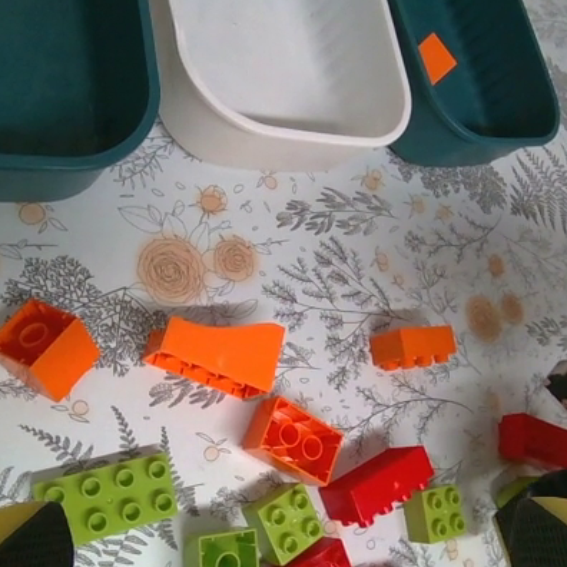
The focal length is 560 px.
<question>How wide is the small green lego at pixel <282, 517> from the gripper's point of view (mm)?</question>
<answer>33</answer>
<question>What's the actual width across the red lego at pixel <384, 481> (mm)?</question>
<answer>32</answer>
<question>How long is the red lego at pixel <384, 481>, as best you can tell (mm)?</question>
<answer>70</answer>
